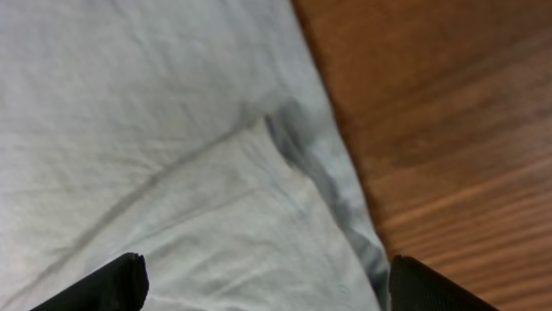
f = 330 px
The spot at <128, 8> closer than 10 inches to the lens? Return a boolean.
True
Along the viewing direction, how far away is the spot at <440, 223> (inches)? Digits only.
5.8
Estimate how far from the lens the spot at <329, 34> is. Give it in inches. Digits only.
5.2
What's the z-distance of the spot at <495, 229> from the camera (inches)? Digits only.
5.6
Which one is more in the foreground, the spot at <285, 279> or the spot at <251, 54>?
spot at <251, 54>
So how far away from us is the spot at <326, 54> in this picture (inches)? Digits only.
5.3
